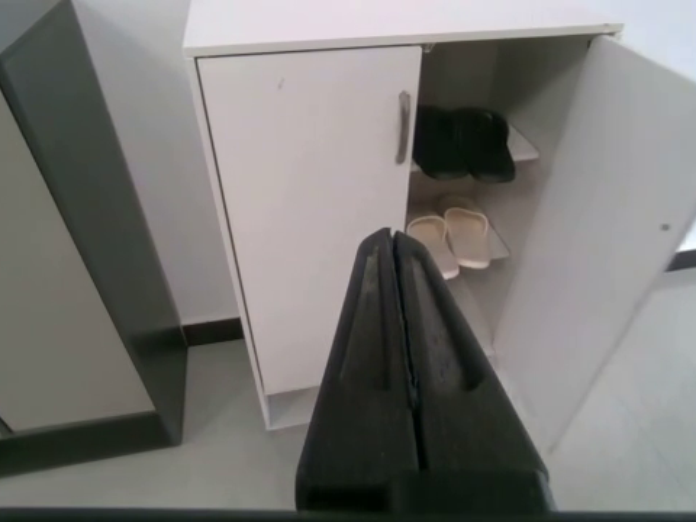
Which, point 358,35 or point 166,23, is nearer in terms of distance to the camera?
point 358,35

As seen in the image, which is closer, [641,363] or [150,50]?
[150,50]

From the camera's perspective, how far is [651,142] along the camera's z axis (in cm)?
55.1

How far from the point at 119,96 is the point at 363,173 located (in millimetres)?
434

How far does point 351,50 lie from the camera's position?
51.3 cm

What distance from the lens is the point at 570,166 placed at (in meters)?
0.682

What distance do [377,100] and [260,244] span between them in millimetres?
248

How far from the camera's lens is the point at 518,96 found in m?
0.768

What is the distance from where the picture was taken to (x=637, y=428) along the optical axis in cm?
98.8

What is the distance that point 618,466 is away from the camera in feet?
3.055

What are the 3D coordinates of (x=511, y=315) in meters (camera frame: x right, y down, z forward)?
(0.316, 0.106, 0.901)

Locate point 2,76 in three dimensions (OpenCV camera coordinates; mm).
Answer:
(-343, -184, 470)

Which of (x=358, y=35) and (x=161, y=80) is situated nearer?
(x=358, y=35)

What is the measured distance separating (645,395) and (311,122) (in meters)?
0.983

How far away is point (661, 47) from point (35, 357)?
1.232 metres

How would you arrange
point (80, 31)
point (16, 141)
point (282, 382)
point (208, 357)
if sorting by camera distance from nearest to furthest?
1. point (16, 141)
2. point (80, 31)
3. point (282, 382)
4. point (208, 357)

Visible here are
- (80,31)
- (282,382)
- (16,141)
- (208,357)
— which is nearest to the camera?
(16,141)

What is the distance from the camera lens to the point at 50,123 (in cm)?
55.0

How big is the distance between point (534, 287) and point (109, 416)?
786 mm

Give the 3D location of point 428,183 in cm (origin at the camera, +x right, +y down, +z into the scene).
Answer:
(16.3, -15.6, 95.2)

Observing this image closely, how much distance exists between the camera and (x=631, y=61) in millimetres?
555

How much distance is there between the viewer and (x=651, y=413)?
1010 millimetres

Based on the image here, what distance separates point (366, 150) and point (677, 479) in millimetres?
924
